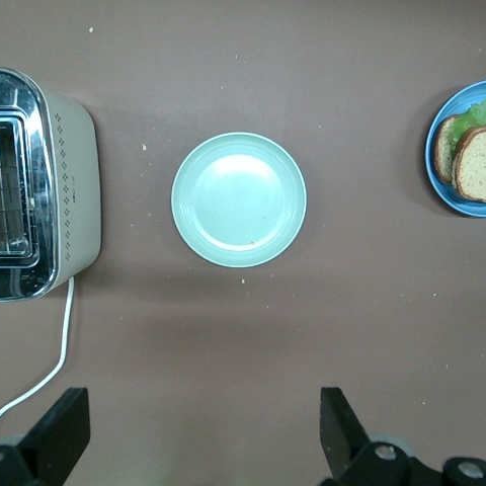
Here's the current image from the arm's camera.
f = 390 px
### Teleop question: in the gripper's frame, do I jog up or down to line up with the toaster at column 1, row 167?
In the gripper frame, the vertical direction toward the toaster at column 1, row 167 is up.

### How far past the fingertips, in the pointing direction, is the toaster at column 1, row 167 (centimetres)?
The fingertips would draw level with the toaster at column 1, row 167 after a forward move of 27 centimetres.

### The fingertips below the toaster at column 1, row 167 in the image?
Yes.

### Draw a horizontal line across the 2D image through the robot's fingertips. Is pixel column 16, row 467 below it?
Yes.

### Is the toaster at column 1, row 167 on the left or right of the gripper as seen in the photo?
Relative to my fingers, the toaster at column 1, row 167 is on my left.

